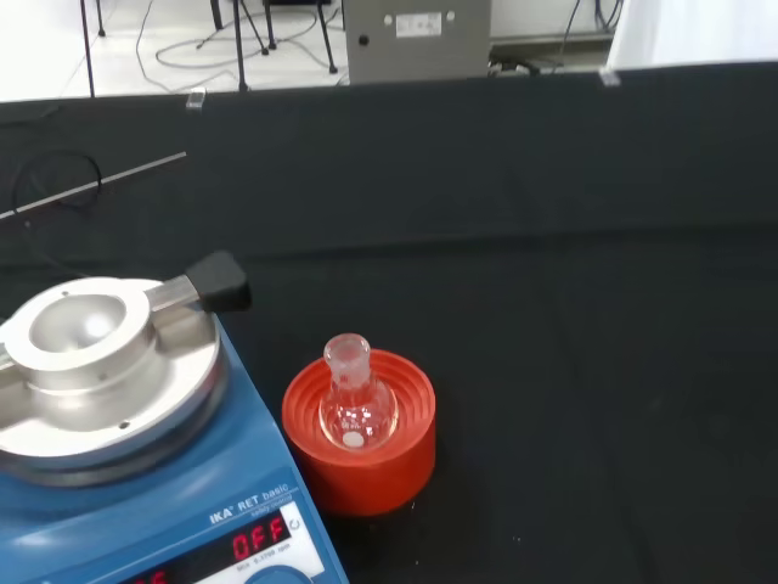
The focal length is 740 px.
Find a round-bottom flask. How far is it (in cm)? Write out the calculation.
Position in the image: (355, 400)
Edges: (358, 335), (358, 449)
Size in the image = 449 - 335 = 114 px
Actual size ≈ 6.9 cm
Distance = focal length · actual size / size in the image = 740 · 6.9 / 114 = 44.8 cm
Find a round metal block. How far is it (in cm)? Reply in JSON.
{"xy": [97, 364], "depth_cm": 39.3}
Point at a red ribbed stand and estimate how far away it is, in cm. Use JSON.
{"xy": [371, 482], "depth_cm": 43.0}
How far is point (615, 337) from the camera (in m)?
0.559
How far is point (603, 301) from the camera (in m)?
0.590
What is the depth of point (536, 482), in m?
0.463
